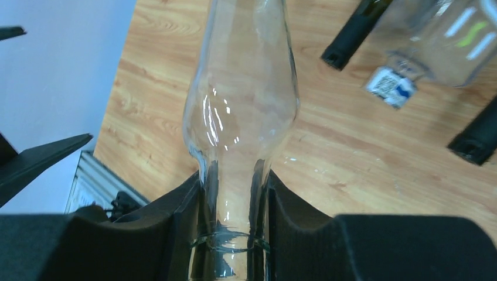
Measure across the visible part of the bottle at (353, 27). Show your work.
True size: about 2.7 cm
Endpoints: (347, 22), (366, 37)
Size in the image = sqrt((366 - 347)^2 + (37 - 22)^2) = 24 px
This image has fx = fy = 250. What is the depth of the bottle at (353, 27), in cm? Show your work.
Depth = focal length * true size / size in the image = 250 * 2.7 / 24 = 28.1 cm
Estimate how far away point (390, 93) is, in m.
0.183
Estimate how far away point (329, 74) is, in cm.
36.4
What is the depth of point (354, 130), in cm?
34.1
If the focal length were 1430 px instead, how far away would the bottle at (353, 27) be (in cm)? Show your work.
Depth = focal length * true size / size in the image = 1430 * 2.7 / 24 = 160.9 cm
